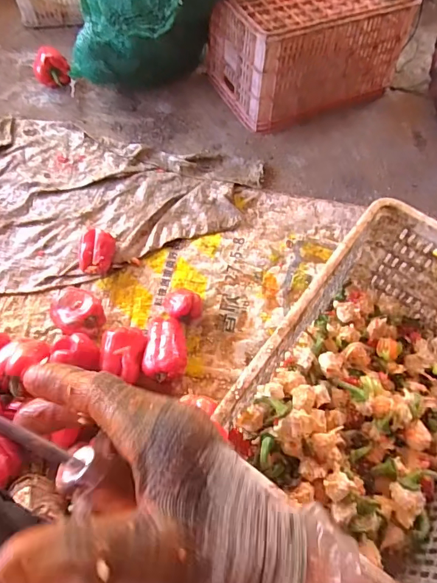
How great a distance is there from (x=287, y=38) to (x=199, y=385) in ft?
2.802

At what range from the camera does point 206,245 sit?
3.467 feet

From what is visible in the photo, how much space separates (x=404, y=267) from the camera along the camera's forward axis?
850 mm

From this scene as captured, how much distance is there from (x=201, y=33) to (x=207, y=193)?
47.1 centimetres

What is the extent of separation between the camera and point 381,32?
1.183m

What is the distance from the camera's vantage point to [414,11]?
1.151 meters

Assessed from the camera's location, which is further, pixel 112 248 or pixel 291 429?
pixel 112 248

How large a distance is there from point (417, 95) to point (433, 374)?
971 millimetres

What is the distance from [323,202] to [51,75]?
90.6cm

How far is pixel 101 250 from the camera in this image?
3.220 feet

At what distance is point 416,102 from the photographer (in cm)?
133.8

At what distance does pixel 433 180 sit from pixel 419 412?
28.59 inches

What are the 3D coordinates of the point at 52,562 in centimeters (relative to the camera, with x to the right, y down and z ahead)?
(-5.7, 9.2, 15.7)

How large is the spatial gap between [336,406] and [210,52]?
44.30 inches

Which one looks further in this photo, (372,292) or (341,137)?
(341,137)

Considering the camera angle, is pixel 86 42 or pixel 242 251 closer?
pixel 242 251

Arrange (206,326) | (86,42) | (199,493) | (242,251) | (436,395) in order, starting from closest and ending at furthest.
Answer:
1. (199,493)
2. (436,395)
3. (206,326)
4. (242,251)
5. (86,42)

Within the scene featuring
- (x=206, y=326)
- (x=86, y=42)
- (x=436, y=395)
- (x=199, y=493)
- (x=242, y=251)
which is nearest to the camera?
(x=199, y=493)

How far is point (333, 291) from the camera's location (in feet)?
3.075

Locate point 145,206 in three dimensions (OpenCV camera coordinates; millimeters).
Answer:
(-186, -216, 1107)

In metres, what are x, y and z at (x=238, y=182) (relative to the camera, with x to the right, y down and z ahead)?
(0.054, -0.289, 1.146)

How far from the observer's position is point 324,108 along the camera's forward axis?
4.242 feet

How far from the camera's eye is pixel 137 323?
0.947 metres
